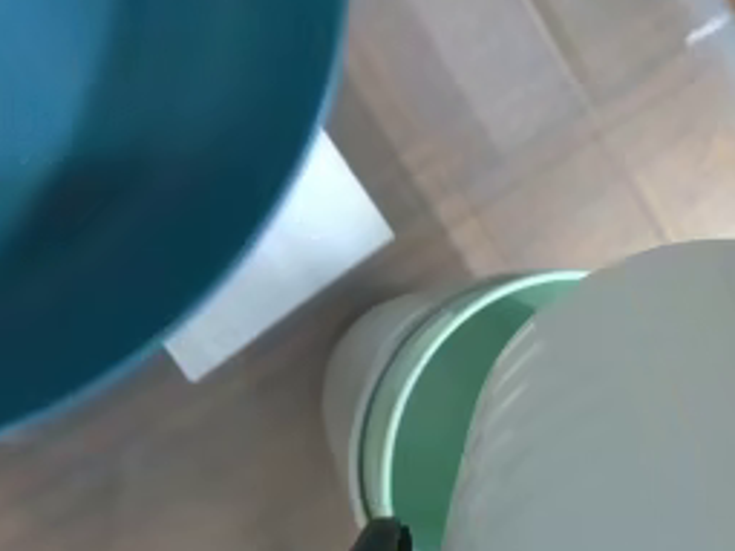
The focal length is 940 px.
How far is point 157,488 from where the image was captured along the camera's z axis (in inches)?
10.52

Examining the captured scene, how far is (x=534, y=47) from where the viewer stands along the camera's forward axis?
0.290 metres

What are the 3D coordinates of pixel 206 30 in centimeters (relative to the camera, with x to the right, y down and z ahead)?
(-3.7, -5.7, 22.0)

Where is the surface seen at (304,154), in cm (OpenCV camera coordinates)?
(-1.3, -2.5, 19.6)

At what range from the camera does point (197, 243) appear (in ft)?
0.668

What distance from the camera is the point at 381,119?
28.0cm

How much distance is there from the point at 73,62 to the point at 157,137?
1.12 inches

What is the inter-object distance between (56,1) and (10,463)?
121mm

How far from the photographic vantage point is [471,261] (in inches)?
11.33

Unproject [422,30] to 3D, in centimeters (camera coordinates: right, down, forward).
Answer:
(1.7, -7.5, 28.2)

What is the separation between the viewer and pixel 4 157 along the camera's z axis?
0.226m

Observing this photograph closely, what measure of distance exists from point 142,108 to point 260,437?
10.1 centimetres

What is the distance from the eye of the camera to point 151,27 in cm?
22.6

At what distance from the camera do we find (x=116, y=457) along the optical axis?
0.264 meters

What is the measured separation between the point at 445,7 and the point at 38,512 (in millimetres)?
184

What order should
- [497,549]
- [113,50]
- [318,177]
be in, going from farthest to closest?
[318,177] → [113,50] → [497,549]

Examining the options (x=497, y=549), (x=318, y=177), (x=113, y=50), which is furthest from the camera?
(x=318, y=177)

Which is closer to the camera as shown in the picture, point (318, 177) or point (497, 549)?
point (497, 549)

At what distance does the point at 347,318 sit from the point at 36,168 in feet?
0.315

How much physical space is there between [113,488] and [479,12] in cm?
17.5

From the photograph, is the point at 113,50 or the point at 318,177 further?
the point at 318,177

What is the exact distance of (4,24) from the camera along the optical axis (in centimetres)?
22.6
